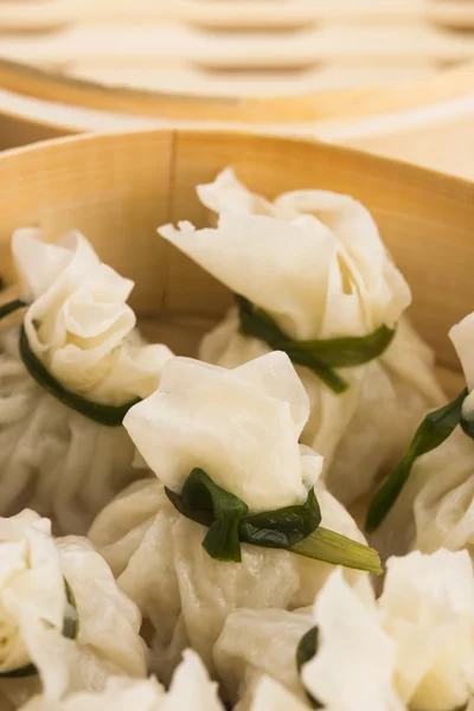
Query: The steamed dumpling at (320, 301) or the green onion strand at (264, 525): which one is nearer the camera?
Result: The green onion strand.
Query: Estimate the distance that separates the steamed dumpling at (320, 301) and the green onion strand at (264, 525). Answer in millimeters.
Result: Approx. 53 millimeters.
